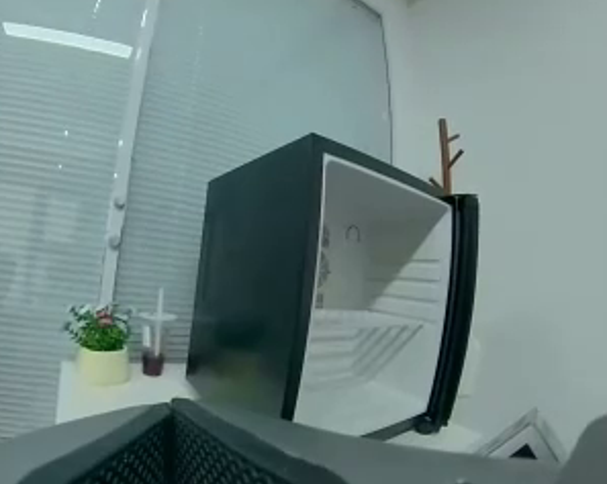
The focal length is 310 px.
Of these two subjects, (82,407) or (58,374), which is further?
(58,374)

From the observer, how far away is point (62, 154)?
1.905 ft

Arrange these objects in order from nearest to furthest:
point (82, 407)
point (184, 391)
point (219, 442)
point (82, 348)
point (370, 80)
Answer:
point (219, 442) → point (82, 407) → point (82, 348) → point (184, 391) → point (370, 80)

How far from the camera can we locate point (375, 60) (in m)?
1.410

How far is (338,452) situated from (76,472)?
0.213 ft

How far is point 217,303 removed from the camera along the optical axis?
22.04 inches

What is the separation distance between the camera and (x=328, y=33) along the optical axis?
4.006 ft

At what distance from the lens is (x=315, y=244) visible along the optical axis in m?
0.410

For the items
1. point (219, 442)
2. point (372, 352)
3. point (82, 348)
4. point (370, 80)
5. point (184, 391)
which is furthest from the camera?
point (370, 80)

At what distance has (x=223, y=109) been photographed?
882mm

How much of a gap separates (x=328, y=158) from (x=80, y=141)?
61.8cm

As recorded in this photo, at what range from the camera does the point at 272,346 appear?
0.417 meters

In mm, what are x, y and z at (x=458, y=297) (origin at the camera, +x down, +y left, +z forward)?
(106, -316, 644)

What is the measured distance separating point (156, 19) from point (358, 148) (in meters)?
0.872

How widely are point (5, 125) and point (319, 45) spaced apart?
1.163 meters

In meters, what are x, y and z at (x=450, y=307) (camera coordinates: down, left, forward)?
(0.127, -0.303, 0.650)

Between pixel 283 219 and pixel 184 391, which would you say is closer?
pixel 283 219

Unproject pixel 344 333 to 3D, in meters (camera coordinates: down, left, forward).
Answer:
(0.217, -0.104, 0.760)

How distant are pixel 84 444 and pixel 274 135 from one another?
1.025 m

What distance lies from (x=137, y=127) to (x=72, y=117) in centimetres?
17.8

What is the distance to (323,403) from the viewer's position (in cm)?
57.5

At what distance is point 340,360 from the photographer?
2.467 ft
